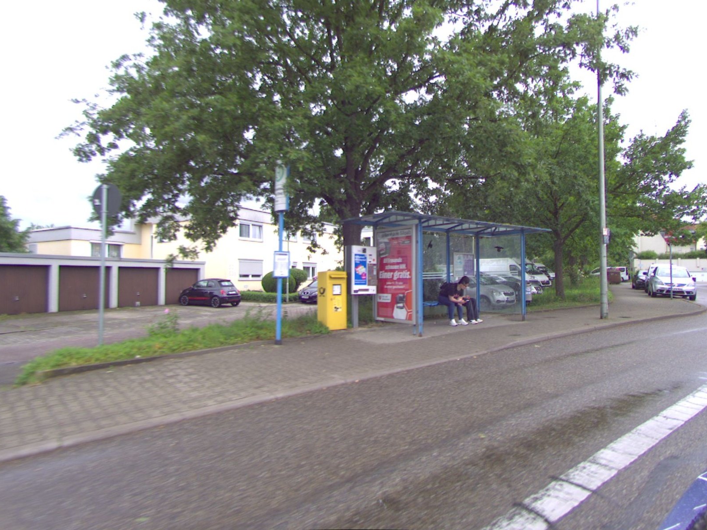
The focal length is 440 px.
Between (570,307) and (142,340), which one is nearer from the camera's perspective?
(142,340)

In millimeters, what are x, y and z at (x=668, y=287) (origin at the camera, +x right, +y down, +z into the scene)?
(14889, 1026, 20533)

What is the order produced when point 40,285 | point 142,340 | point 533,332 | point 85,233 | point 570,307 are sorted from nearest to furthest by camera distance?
point 142,340 → point 533,332 → point 570,307 → point 40,285 → point 85,233

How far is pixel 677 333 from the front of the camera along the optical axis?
9274mm

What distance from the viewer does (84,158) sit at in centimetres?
1074

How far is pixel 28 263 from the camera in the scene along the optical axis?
62.3ft

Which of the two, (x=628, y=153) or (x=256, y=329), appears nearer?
(x=256, y=329)

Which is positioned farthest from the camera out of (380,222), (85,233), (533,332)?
(85,233)

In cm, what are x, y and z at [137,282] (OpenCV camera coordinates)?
(-1135, 87, 2325)

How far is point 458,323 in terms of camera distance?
10.4 meters

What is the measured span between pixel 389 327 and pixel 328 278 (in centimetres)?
193

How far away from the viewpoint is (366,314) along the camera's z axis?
1076 cm

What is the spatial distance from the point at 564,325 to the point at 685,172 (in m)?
9.84

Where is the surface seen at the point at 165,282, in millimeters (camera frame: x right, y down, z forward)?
(-10499, 920, 24755)

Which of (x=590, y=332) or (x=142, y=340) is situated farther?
(x=590, y=332)

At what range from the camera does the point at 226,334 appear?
8.04 meters

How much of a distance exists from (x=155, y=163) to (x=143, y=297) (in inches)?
624

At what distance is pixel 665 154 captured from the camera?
1484cm

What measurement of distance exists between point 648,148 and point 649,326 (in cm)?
831

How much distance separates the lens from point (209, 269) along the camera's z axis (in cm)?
2949

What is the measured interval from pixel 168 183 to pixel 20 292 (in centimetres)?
1308

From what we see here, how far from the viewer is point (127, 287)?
22768 mm

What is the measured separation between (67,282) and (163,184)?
42.7ft
